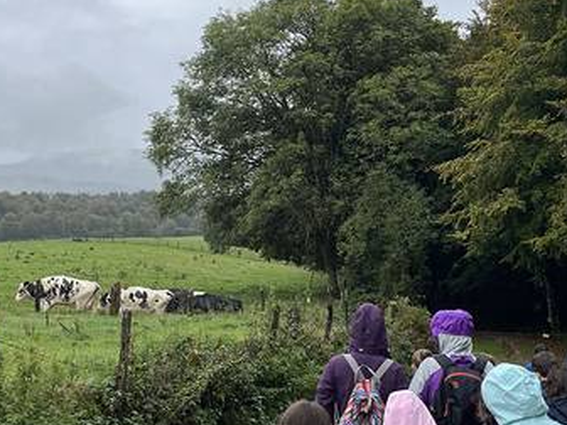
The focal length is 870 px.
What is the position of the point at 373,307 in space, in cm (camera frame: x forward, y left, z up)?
(727, -73, -78)

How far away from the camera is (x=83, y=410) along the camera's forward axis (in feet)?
29.5

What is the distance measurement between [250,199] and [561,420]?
2963 centimetres

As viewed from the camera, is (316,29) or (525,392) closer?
(525,392)

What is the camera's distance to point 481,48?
35297mm

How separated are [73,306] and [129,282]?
8.81m

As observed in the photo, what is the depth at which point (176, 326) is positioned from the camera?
20.3 metres

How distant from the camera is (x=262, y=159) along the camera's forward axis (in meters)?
39.3

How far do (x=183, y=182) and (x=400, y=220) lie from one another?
10806 millimetres

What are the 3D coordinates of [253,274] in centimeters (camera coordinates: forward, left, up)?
(4958, 170, -347)

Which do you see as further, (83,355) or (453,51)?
(453,51)

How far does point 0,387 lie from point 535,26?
25.7m

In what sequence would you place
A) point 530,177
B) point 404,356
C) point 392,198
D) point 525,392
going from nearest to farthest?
point 525,392
point 404,356
point 530,177
point 392,198

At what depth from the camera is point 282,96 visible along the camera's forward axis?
125 ft

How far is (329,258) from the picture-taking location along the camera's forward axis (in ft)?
126

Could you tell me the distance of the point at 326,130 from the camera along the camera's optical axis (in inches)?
1492

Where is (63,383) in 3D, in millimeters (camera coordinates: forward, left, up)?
(9196, 2341, -1820)

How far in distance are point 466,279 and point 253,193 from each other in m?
9.88

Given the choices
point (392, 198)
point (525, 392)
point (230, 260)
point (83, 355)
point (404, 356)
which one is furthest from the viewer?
point (230, 260)

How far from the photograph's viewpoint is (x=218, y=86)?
3917 centimetres

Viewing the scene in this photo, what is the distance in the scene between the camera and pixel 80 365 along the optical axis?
11210 millimetres

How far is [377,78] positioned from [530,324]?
13.0 metres

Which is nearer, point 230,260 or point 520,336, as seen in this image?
point 520,336
